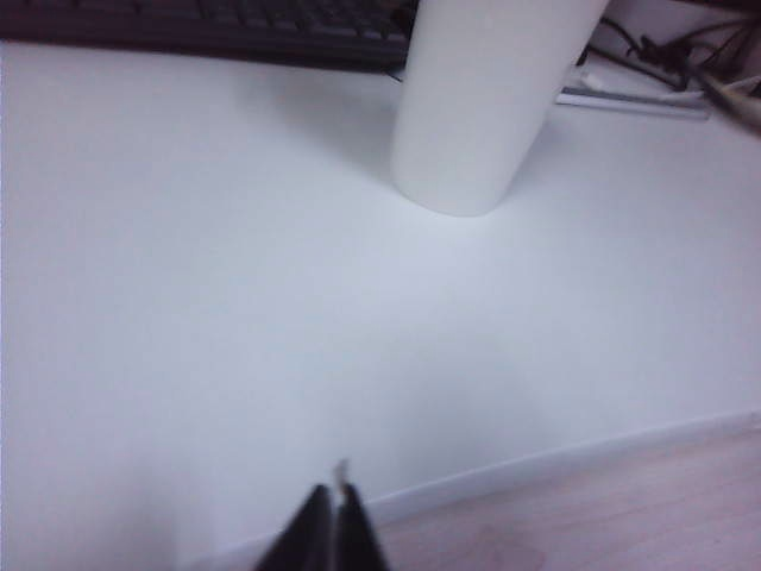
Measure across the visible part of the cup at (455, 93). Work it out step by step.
Physical span ~ 7.4 cm
Endpoints: (402, 83), (548, 111)
Span in the image = sqrt((548 - 402)**2 + (111 - 83)**2) = 149 px
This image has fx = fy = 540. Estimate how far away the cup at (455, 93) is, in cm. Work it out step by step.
Depth = focal length * physical span / span in the image = 540 * 7.4 / 149 = 26.8 cm
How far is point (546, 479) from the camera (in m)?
0.18
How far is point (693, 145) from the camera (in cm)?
45.8
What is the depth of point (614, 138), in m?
0.43
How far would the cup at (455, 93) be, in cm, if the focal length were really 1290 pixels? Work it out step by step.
Depth = focal length * physical span / span in the image = 1290 * 7.4 / 149 = 64.1 cm
